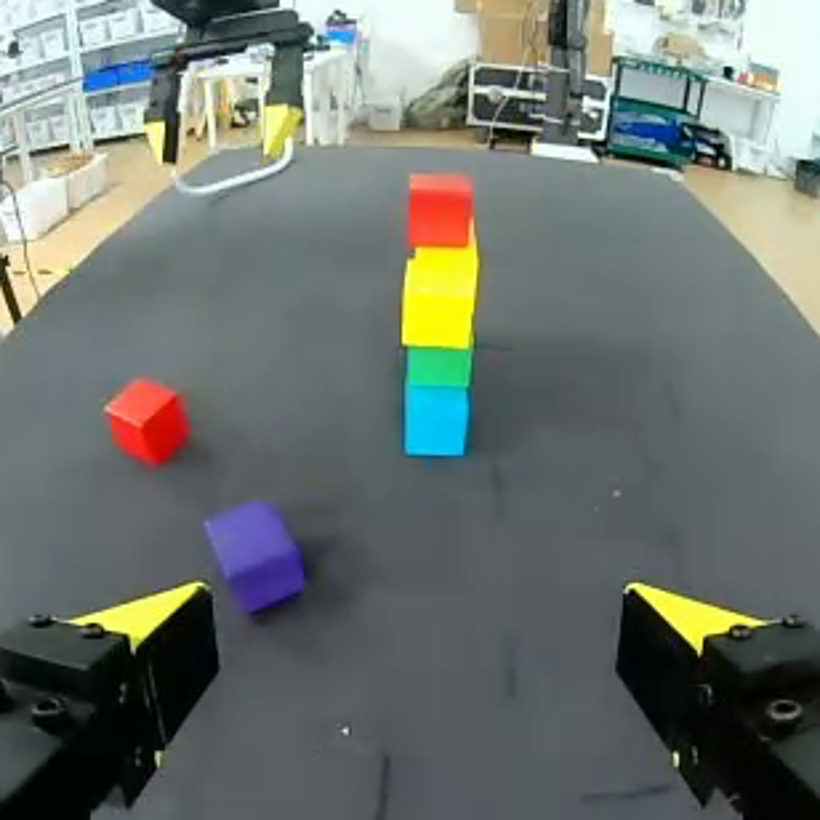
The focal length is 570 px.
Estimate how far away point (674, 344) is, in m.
0.37
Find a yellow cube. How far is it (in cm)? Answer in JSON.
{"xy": [435, 294], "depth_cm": 24.0}
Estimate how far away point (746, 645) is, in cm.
6.7
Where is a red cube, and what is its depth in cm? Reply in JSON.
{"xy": [145, 416], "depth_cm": 25.3}
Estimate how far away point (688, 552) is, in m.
0.24
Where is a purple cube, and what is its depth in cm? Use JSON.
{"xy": [256, 555], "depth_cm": 19.5}
